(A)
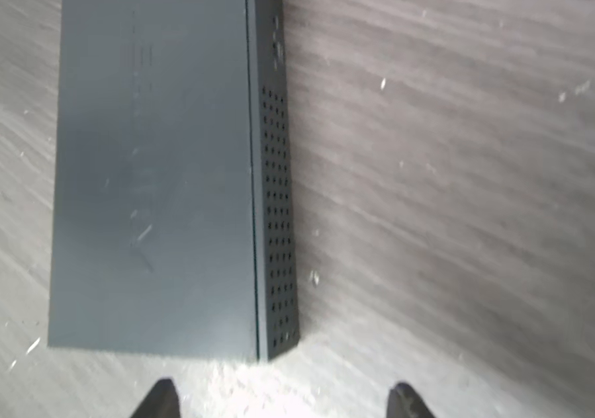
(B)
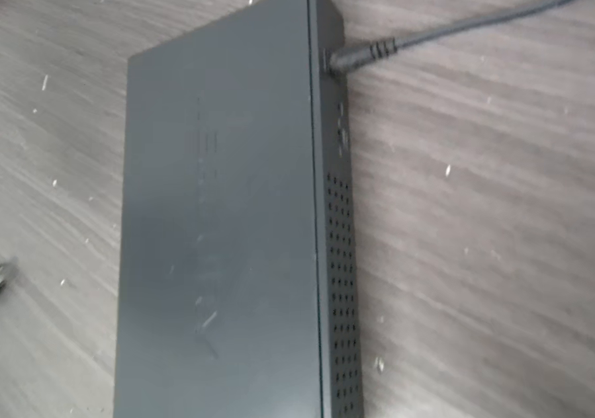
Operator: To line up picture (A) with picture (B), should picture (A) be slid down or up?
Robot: down
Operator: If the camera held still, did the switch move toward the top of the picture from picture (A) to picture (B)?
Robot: no
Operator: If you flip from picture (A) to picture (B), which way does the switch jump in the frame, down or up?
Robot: down
